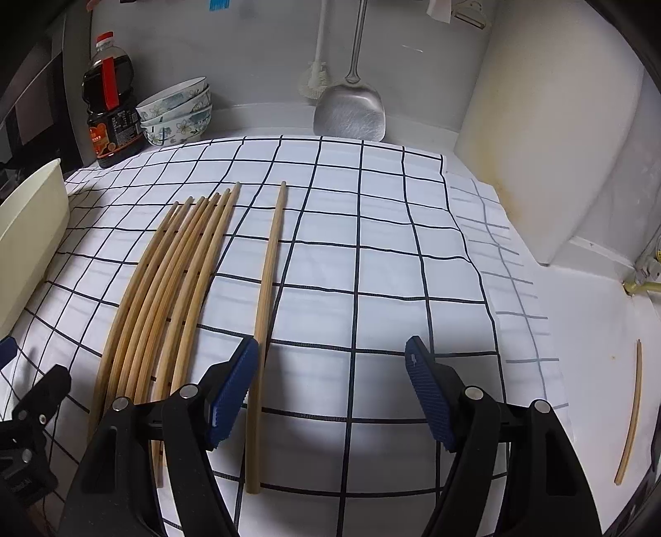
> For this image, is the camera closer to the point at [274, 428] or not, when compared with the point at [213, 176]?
Yes
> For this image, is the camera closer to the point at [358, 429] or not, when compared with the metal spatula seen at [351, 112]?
Yes
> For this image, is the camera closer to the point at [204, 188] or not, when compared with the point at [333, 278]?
No
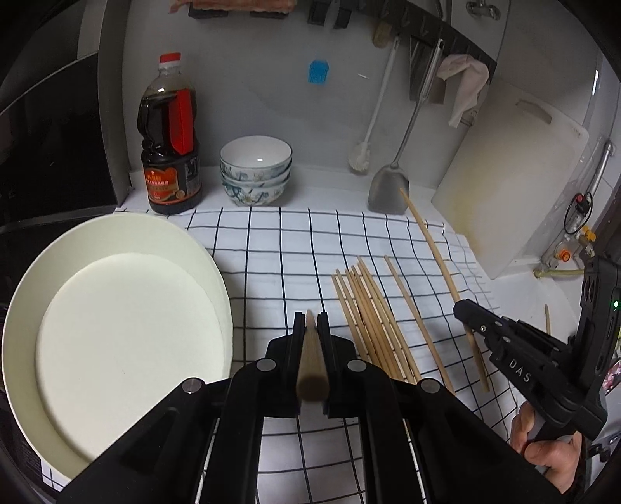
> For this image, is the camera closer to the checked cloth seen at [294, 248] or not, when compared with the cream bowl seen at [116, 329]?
No
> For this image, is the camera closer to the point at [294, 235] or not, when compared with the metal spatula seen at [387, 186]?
Yes
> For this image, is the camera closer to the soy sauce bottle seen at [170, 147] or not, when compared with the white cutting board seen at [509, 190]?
Yes
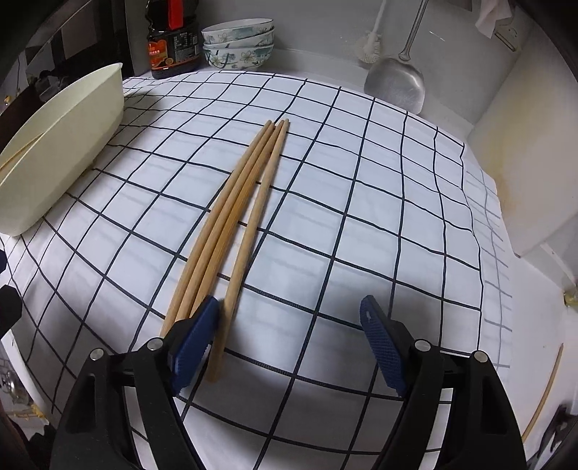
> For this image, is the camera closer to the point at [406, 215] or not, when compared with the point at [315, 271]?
No
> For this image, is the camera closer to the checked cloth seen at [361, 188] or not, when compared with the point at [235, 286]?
No
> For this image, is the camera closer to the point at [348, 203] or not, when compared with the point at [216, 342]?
No
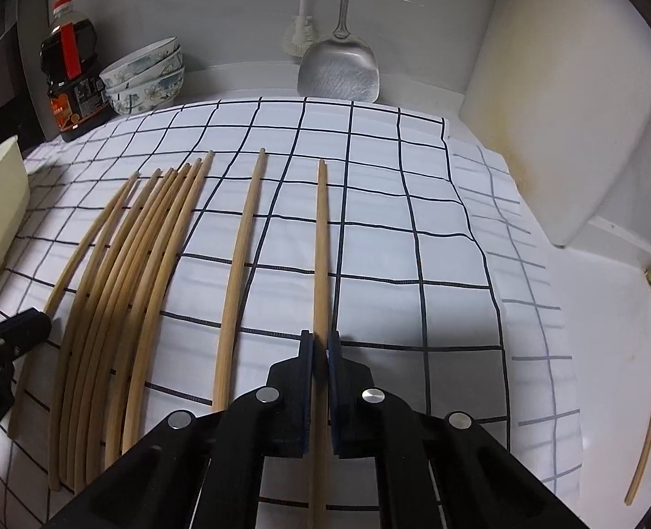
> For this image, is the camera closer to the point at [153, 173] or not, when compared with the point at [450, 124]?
Yes
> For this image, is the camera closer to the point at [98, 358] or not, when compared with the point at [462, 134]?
Yes
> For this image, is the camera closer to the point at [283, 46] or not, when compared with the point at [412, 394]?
No
